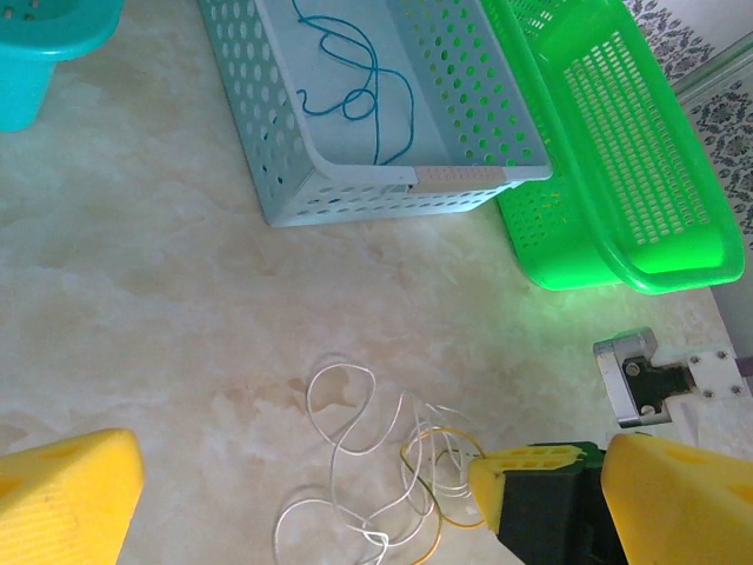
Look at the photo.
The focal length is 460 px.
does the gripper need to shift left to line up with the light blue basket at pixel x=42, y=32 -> Yes.
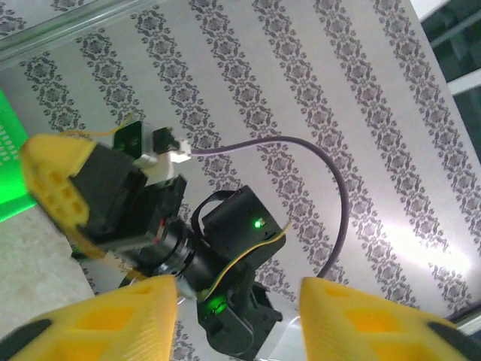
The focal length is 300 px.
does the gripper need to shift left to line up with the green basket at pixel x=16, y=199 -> Yes.
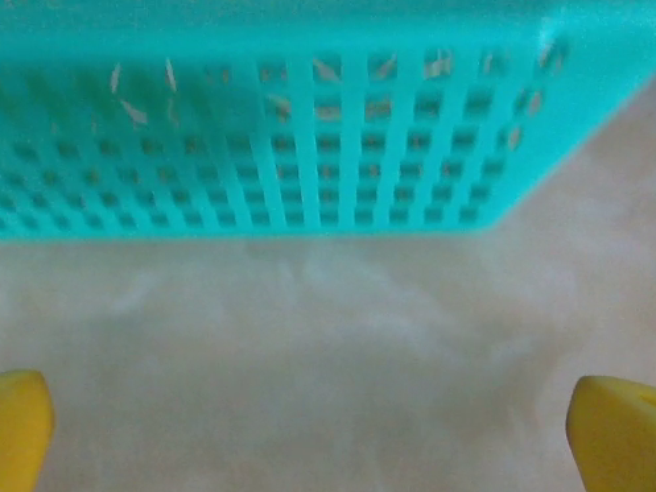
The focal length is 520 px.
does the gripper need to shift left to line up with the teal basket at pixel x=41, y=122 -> Yes.
